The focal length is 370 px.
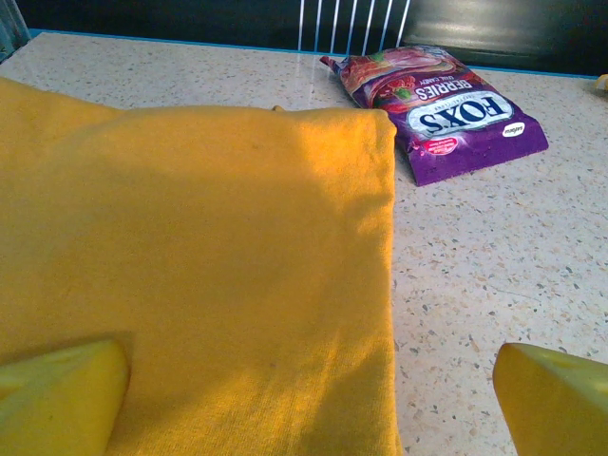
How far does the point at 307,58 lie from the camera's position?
379 millimetres

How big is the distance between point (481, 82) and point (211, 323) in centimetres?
31.2

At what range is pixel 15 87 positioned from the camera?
15.5 centimetres

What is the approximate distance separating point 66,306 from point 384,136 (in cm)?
12.2

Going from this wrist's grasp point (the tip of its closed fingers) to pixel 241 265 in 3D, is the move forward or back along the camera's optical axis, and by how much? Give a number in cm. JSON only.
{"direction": "forward", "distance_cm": 2.5}

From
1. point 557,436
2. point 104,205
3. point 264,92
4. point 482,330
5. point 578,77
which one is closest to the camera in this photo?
point 557,436

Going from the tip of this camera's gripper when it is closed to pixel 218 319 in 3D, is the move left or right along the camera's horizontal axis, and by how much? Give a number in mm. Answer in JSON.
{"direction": "left", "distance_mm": 26}

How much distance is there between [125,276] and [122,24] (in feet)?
1.341

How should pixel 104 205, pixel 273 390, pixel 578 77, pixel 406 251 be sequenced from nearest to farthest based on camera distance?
1. pixel 273 390
2. pixel 104 205
3. pixel 406 251
4. pixel 578 77

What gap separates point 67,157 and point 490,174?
26.6 cm

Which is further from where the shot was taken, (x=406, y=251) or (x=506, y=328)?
(x=406, y=251)

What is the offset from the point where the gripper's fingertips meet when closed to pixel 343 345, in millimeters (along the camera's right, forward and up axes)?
(10, 17, -1)

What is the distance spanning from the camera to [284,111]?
0.504ft

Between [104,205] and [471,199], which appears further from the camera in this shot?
[471,199]

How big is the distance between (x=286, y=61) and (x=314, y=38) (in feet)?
0.215

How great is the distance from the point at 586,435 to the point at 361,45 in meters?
0.427

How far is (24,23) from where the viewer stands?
40.2 cm

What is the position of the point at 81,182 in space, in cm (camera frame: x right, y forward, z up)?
(-7.8, 12.8, 1.6)

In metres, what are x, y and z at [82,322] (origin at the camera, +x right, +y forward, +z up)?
(-0.062, 0.102, -0.026)

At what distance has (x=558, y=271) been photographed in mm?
217

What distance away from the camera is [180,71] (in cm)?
34.4

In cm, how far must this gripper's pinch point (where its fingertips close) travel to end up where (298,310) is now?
2.2

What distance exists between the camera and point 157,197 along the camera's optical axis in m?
0.128

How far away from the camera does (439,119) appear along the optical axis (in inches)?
11.04

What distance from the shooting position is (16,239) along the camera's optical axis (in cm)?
11.1

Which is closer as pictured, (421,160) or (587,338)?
(587,338)

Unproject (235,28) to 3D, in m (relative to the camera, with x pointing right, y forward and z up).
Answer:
(-0.076, 0.406, 0.220)
